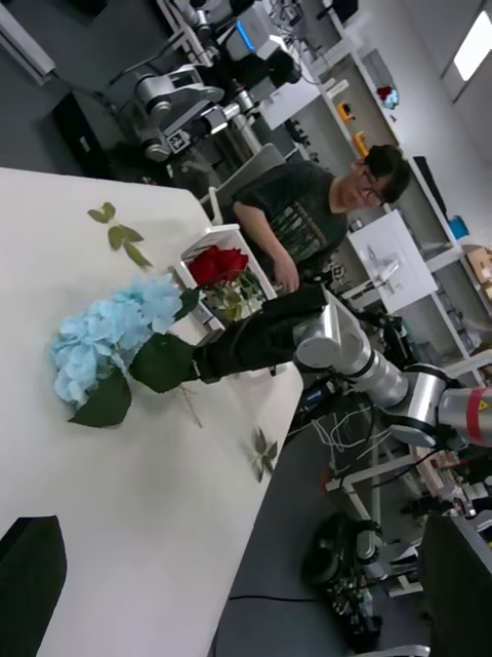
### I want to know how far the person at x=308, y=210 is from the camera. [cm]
150.0

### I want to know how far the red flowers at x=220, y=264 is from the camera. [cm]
94.4

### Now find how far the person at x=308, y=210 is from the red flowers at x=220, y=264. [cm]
69.2

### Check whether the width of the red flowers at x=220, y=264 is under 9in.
yep

